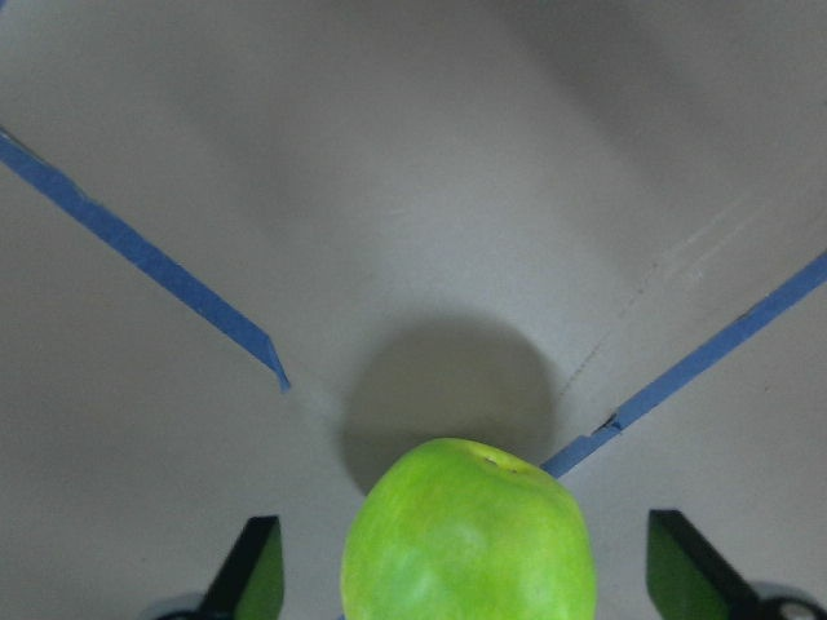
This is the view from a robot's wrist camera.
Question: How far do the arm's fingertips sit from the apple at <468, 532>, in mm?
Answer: I estimate 11 millimeters.

